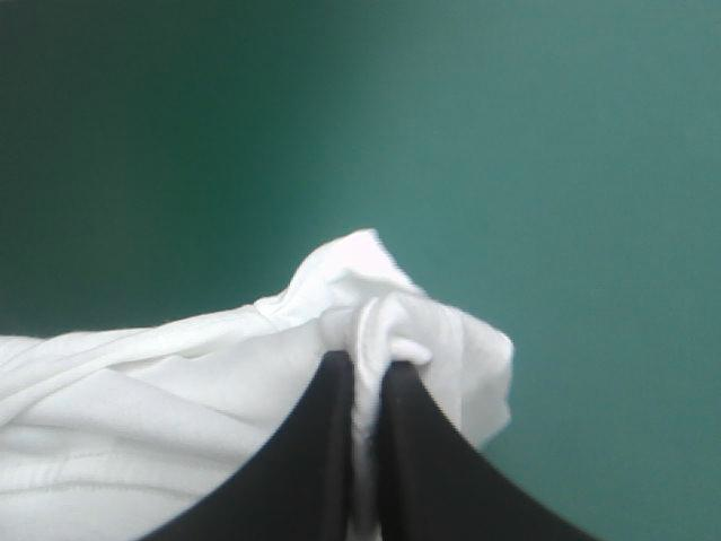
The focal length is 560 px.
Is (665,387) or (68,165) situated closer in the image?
(665,387)

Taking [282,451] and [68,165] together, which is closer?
[282,451]

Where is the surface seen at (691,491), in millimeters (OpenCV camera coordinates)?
(231, 154, 400)

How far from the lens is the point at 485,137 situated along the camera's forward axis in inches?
19.79

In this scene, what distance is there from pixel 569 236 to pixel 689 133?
143 millimetres

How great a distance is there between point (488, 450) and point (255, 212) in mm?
278

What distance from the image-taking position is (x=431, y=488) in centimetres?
7.2

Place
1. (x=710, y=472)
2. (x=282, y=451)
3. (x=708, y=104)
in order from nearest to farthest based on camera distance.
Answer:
1. (x=282, y=451)
2. (x=710, y=472)
3. (x=708, y=104)

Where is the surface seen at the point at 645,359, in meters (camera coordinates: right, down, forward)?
(0.216, 0.067, 0.431)

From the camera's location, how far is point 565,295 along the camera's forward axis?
0.452 metres

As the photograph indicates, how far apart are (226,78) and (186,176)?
11.4cm

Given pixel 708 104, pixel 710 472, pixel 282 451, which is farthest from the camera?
pixel 708 104

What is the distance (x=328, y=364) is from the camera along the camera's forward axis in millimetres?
111

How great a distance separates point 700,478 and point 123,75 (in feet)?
2.041

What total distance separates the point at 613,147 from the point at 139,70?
0.470 meters

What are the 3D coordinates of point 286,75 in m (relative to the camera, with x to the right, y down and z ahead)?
(-0.075, -0.196, 0.552)

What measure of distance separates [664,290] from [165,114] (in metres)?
0.479

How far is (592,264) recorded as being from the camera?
457 mm

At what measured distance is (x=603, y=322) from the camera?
1.452ft

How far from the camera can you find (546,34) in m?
0.531

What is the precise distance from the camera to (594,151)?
0.486m

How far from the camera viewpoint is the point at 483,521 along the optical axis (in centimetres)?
6.5

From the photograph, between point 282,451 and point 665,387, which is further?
point 665,387
